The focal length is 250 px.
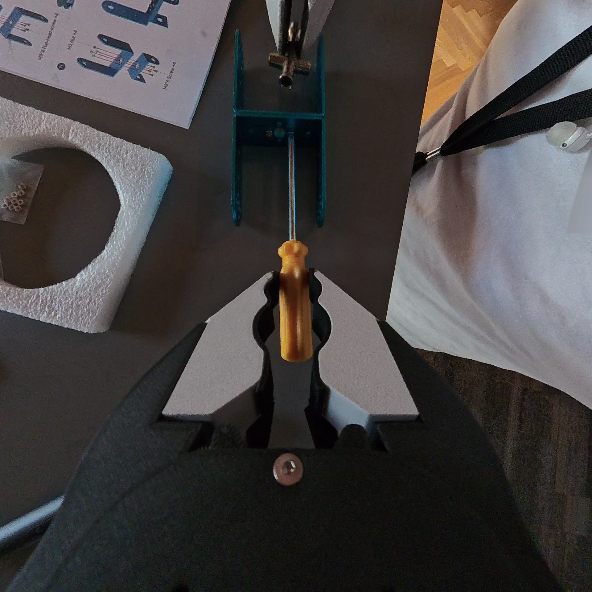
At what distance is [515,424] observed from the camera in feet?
4.12

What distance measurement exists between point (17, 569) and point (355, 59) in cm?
38.9

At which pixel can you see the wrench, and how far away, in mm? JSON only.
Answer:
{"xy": [288, 65], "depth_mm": 154}

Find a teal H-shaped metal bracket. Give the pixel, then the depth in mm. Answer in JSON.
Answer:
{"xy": [278, 128], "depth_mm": 159}

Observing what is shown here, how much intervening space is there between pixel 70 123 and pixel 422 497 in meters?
0.24

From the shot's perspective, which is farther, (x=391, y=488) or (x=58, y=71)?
(x=58, y=71)

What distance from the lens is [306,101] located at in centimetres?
18.0

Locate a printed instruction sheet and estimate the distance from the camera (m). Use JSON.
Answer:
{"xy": [102, 48], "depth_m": 0.173}

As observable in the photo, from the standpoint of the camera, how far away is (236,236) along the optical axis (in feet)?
0.55

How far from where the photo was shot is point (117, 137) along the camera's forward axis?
0.553ft

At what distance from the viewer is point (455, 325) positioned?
0.25 meters

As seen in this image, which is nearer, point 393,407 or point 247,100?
point 393,407

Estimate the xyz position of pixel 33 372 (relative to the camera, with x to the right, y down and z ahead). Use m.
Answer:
(-0.158, 0.046, 0.150)

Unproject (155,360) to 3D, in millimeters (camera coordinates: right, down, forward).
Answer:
(-88, 40, 155)

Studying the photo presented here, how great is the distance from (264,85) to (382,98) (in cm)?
8.7

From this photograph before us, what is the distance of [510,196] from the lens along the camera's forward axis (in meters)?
0.18

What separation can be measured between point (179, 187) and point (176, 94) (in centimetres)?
6.8

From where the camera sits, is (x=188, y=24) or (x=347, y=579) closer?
(x=347, y=579)

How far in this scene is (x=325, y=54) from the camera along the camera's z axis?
0.18 metres

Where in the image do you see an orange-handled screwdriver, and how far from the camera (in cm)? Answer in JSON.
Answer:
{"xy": [294, 307], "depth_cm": 13.6}

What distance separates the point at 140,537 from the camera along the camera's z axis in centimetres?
4.2
